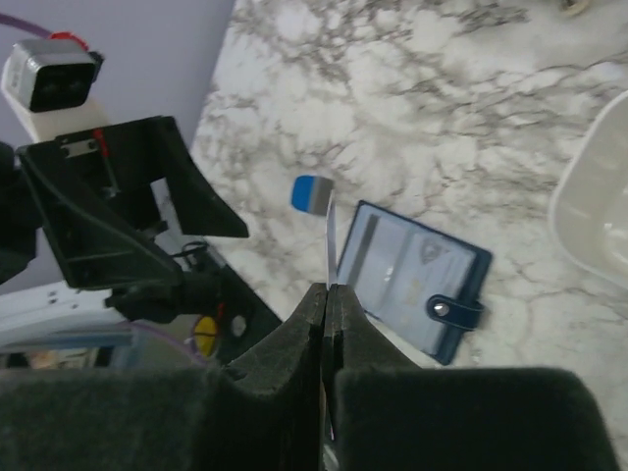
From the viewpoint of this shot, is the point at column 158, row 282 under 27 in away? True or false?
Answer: true
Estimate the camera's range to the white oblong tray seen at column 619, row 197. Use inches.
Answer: 10.5
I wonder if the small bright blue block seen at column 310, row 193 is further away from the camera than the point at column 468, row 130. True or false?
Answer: true
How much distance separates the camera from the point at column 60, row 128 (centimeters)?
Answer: 31.4
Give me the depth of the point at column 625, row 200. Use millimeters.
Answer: 263
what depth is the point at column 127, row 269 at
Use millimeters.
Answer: 295
